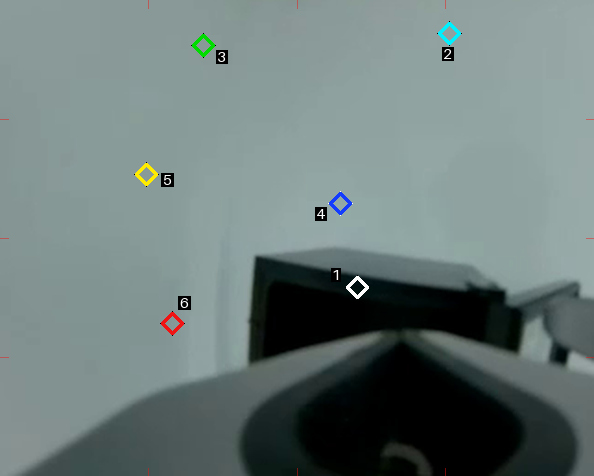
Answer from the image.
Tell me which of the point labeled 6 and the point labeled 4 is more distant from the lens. the point labeled 6
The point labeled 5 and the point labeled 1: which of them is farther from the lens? the point labeled 5
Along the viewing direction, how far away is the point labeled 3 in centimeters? approximately 81.2 centimeters
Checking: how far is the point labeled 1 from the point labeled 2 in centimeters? approximately 75.8 centimeters
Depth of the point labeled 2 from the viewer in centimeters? approximately 57.8 centimeters
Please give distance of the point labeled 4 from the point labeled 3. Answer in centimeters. approximately 68.8 centimeters
